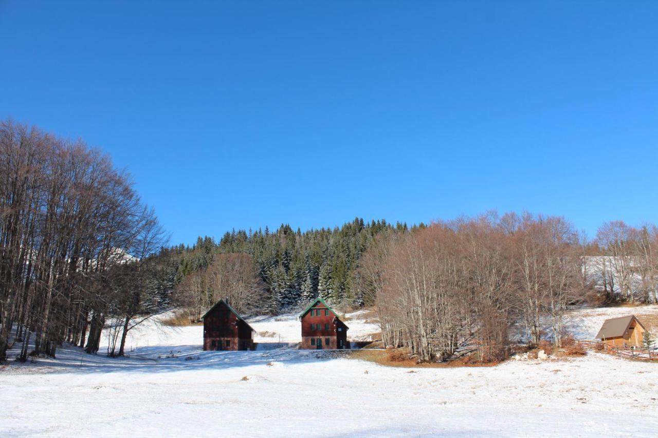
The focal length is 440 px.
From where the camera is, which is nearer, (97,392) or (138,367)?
(97,392)

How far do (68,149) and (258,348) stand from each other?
43.5 meters

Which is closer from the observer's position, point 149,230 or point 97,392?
point 97,392

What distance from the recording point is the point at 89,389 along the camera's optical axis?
22.2m

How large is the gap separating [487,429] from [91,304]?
29.0m

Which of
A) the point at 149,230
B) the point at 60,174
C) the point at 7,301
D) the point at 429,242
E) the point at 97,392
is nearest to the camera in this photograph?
the point at 97,392

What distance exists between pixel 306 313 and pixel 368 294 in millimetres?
18164

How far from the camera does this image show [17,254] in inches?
1115

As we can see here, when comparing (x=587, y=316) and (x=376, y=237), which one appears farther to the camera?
(x=376, y=237)

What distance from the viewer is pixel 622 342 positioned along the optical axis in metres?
43.5

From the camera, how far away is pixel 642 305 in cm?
6619

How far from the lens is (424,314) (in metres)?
44.8

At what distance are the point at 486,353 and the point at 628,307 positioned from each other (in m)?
39.4

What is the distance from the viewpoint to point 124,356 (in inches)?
1802

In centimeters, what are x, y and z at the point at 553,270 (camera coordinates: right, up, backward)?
(2512, -581, -4884)

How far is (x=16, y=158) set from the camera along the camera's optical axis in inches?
1150

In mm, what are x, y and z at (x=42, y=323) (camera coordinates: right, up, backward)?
(-18609, -6809, -28328)

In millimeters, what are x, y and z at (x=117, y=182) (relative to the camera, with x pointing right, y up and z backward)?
(-17549, 3035, -36281)

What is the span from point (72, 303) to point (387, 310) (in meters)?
32.8

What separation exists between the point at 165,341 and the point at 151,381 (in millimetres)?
48127

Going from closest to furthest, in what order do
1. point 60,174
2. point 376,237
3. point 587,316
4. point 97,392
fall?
1. point 97,392
2. point 60,174
3. point 587,316
4. point 376,237

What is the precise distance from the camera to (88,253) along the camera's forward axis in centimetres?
3447

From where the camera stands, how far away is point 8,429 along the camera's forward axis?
12477 millimetres
